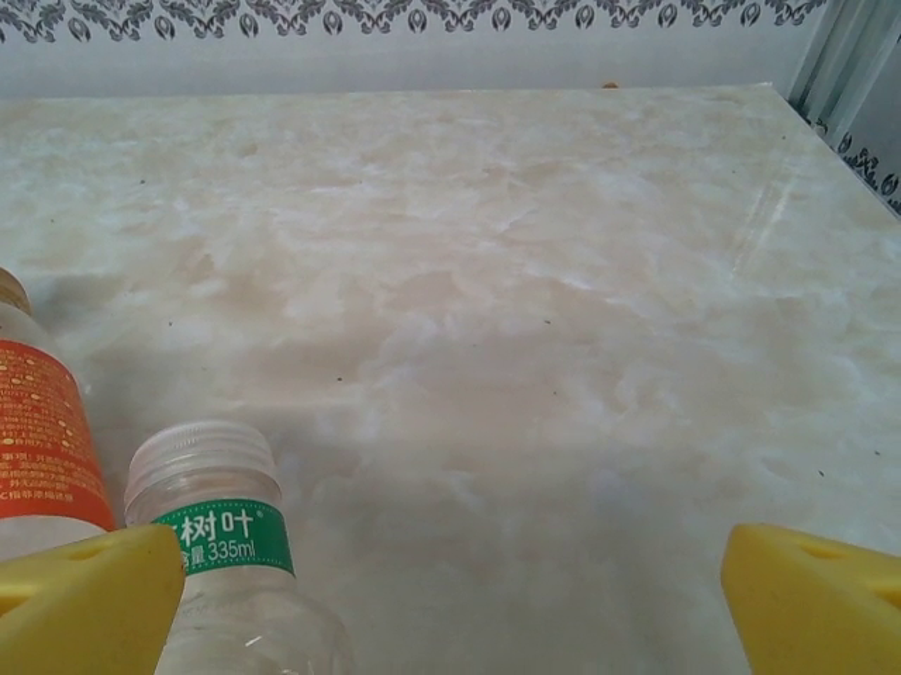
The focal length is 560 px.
> How far is the white-cap bottle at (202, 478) from the closed-fingertip point along each camera axis (x right, y down, z forward)? Report x, y, z in cm, measured from the fingertips.
(-6.7, 0.1, 5.4)
> Using camera axes x right, y down, z forward, what displacement in cm would take the gripper's fingertips to the white ribbed lid?
(-6.8, -0.7, 6.1)
